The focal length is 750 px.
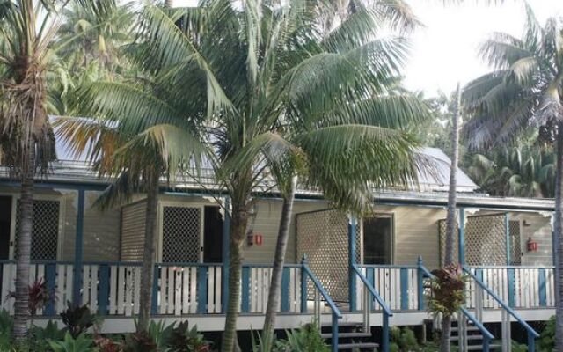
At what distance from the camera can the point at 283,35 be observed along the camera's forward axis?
11531mm

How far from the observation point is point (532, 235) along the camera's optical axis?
20672 mm

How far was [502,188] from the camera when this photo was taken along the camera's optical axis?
134 ft

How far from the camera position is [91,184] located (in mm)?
13469

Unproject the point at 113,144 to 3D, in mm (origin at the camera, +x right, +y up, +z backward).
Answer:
(-2465, 457, -10906)

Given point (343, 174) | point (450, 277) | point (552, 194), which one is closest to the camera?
point (343, 174)

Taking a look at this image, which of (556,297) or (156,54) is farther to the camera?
(556,297)

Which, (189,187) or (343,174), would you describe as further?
(189,187)

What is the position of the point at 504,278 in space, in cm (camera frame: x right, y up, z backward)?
(498, -229, -1666)

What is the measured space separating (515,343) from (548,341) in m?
1.18

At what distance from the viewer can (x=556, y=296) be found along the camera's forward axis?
1593 centimetres

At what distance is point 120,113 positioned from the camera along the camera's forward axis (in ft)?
34.0

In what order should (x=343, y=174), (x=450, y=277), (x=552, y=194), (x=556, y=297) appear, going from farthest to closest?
(x=552, y=194) > (x=556, y=297) > (x=450, y=277) > (x=343, y=174)

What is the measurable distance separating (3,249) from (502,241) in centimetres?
1118

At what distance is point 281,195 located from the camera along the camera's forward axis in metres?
13.2

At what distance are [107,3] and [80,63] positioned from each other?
22.5 meters

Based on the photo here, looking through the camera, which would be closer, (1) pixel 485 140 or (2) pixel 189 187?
(2) pixel 189 187

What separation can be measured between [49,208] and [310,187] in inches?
255

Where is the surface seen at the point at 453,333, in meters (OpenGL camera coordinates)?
(3.57, -3.28, -15.48)

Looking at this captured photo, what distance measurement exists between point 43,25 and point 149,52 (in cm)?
157

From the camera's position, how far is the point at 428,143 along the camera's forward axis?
43062 millimetres

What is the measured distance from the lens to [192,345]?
11477mm

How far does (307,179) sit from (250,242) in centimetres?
603
